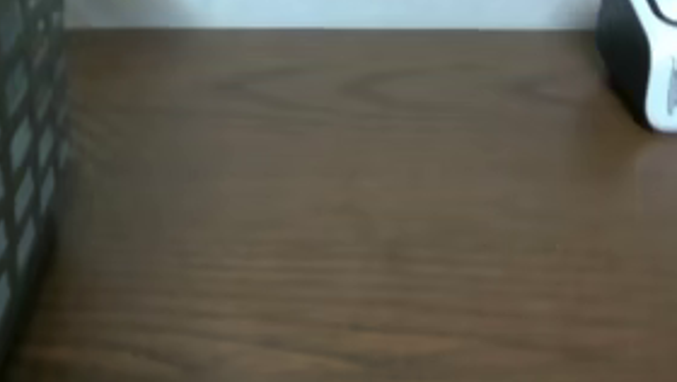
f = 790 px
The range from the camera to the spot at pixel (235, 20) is 613 mm.
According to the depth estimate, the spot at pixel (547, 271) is 378 mm from the camera.
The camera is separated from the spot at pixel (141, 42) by 572 mm.
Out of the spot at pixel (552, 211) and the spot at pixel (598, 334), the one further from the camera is the spot at pixel (552, 211).
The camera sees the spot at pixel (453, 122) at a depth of 490 mm.
